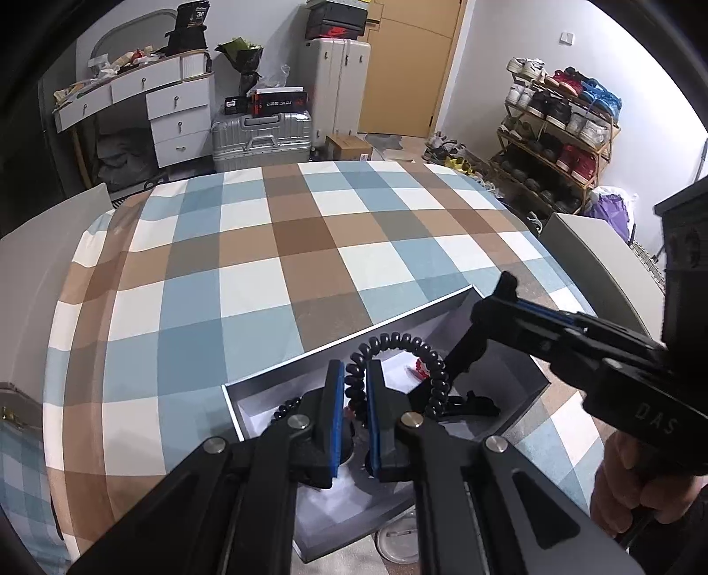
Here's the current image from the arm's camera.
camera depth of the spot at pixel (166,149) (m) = 1.025
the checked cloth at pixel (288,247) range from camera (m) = 0.282
